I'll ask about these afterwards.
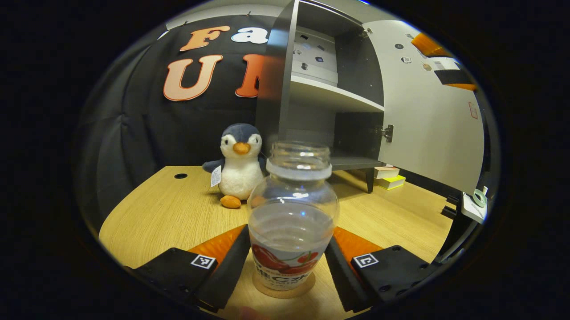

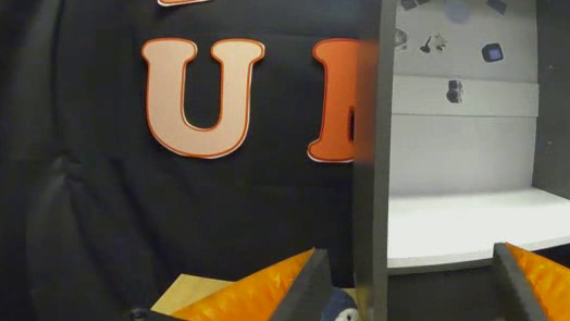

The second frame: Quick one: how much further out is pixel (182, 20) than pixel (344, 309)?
339 millimetres.
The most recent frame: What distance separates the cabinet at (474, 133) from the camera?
569 millimetres.
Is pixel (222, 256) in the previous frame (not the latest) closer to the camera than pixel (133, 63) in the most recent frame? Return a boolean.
True
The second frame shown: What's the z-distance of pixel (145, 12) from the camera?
806 millimetres.
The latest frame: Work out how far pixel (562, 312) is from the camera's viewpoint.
76 millimetres.
